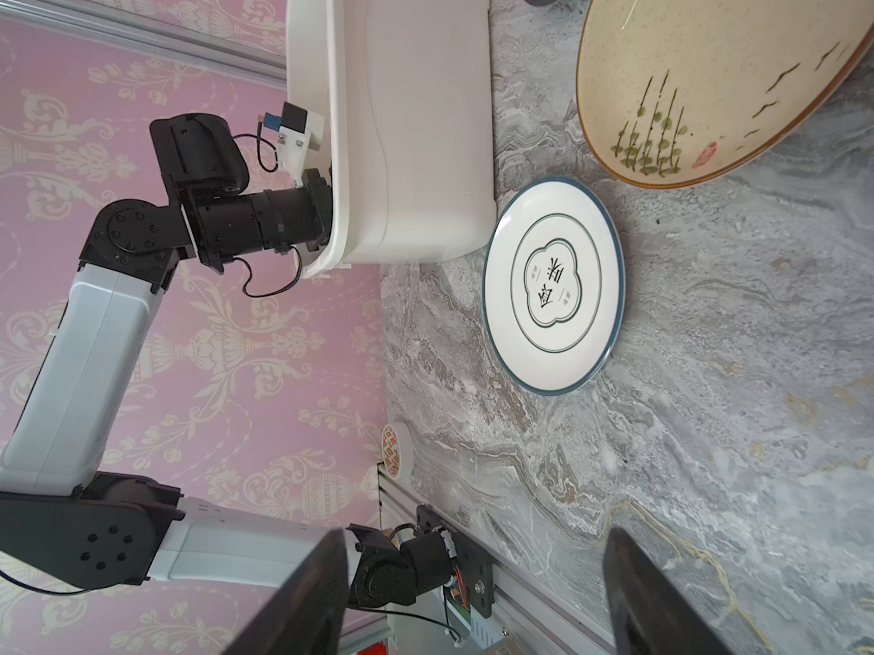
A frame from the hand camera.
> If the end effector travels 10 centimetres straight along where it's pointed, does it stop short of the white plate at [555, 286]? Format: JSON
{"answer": true}
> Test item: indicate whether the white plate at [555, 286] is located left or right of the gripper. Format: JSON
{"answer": "right"}
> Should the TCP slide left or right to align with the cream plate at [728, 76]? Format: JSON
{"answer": "right"}
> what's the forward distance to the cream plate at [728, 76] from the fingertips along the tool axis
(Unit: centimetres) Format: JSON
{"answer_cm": 20.8}
